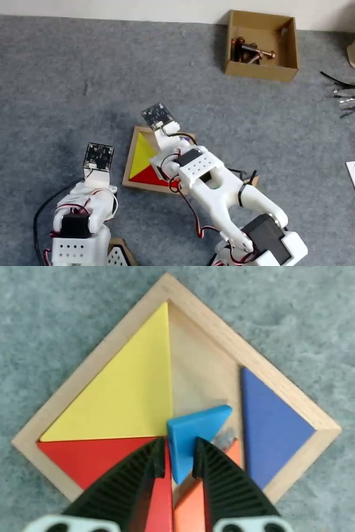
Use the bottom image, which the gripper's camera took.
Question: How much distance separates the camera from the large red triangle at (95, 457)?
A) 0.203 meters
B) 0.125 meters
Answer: B)

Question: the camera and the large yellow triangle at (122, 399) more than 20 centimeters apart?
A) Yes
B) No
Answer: B)

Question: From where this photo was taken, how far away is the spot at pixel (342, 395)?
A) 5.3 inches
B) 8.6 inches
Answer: A)

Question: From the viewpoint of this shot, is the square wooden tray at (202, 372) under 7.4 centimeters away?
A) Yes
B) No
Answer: B)

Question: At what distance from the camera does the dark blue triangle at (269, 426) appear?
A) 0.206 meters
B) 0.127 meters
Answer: B)

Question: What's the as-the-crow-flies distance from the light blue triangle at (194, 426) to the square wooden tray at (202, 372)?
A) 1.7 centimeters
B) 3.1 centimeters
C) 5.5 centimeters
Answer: B)

